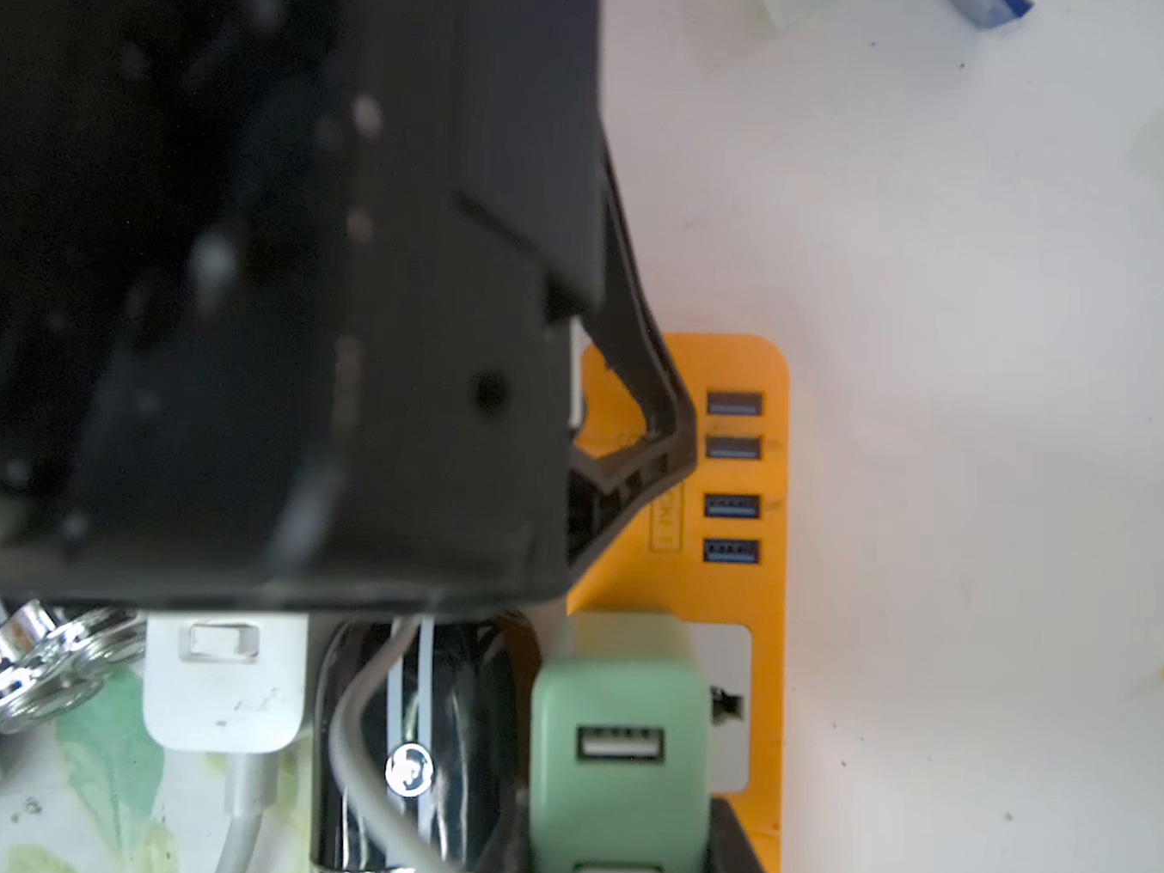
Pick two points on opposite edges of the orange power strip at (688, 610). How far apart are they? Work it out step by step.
Physical size ≈ 4.9 cm
Opposite edges: (567, 608), (786, 613)
Size in pixels = sqrt((786 - 567)^2 + (613 - 608)^2) = 219 px
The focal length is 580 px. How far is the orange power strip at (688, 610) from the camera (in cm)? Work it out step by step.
Depth = focal length * physical size / size in pixels = 580 * 4.9 / 219 = 13.0 cm
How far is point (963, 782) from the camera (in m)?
0.156
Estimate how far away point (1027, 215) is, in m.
0.164
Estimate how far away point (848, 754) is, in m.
0.157
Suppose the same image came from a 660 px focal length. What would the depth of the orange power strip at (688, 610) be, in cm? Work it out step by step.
Depth = focal length * physical size / size in pixels = 660 * 4.9 / 219 = 14.8 cm
